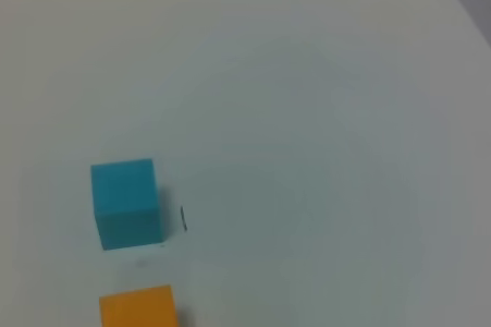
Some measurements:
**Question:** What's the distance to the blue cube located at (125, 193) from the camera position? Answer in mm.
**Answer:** It's about 408 mm away.

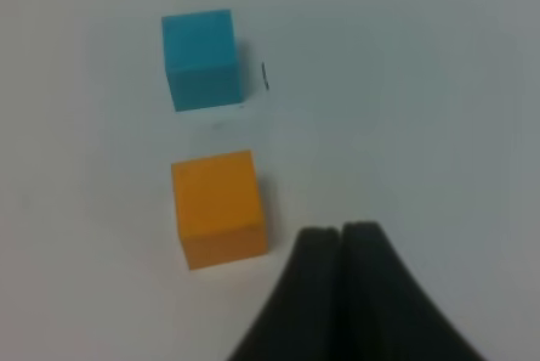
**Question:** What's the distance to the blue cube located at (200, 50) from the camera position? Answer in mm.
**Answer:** It's about 407 mm away.

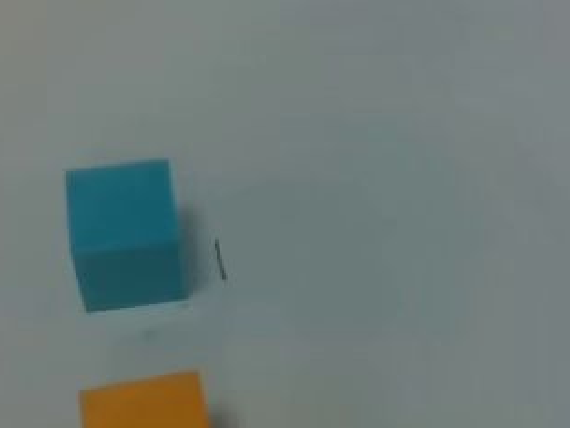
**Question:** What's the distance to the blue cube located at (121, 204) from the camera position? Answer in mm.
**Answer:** It's about 411 mm away.

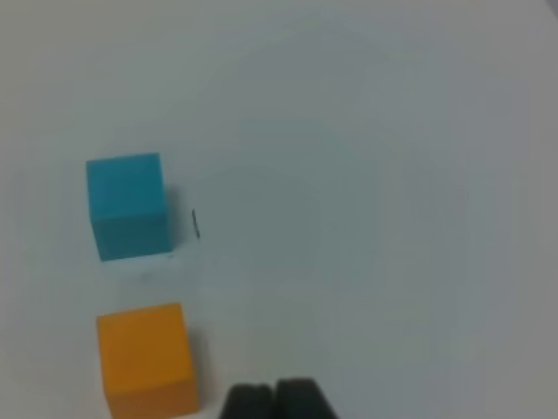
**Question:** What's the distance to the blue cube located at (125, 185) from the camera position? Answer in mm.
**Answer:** It's about 411 mm away.

